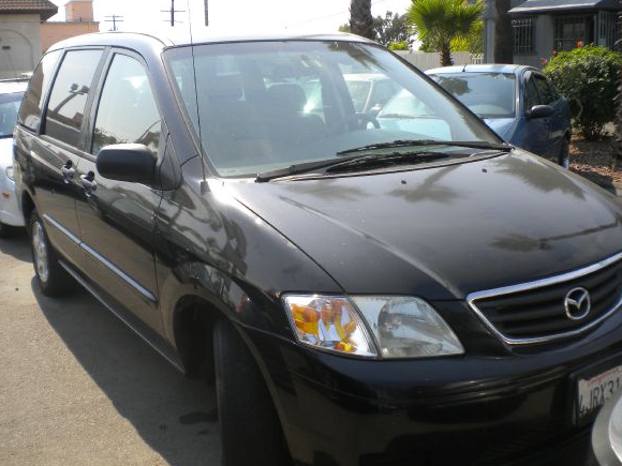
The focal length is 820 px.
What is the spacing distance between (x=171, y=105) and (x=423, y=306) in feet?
5.42

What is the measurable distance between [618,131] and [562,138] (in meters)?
1.91

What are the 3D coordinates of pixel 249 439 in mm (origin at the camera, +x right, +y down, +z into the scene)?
(-223, 749, 2957)

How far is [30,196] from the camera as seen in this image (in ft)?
18.9

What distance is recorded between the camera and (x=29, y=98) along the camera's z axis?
6.00m

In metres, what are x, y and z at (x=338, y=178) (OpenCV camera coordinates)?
(0.11, -0.23, 3.43)

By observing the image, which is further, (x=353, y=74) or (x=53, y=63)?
(x=53, y=63)

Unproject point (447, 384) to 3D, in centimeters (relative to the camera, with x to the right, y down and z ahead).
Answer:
(43, 47, 255)

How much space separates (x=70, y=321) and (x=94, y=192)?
63.4 inches

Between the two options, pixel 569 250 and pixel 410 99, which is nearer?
pixel 569 250

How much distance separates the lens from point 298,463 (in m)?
2.79

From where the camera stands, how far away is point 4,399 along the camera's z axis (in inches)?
170

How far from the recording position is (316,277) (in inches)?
107

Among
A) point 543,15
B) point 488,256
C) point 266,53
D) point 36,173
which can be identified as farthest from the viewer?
point 543,15

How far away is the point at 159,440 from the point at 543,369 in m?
1.93

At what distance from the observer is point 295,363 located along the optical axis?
2682 millimetres

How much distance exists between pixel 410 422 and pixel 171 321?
1.33 meters

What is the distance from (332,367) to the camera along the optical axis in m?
2.60

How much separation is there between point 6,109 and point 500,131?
17.4ft

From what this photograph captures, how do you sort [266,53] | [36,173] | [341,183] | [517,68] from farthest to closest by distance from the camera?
[517,68], [36,173], [266,53], [341,183]

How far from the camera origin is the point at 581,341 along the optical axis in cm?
276

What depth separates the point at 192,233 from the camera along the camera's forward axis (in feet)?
10.7

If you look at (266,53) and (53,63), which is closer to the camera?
(266,53)
